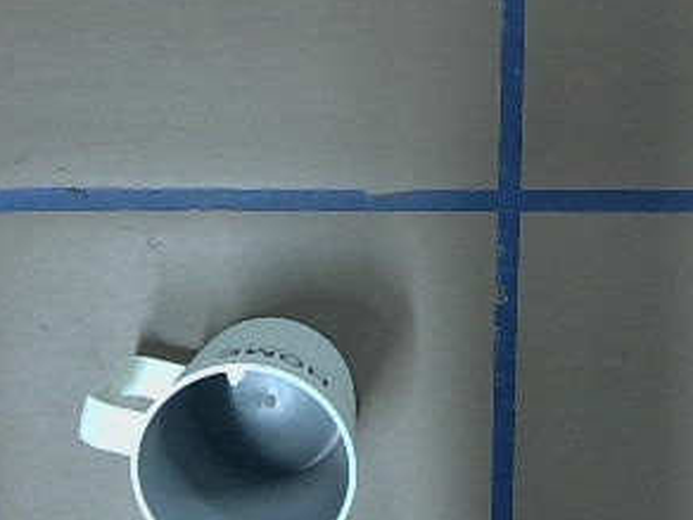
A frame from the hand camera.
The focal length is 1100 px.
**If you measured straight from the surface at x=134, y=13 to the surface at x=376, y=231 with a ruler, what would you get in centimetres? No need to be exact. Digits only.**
14

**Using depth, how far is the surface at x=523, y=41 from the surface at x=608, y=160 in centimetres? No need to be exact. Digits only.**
6

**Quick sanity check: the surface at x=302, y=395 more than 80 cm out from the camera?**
no

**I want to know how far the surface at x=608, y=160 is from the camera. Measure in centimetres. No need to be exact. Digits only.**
48

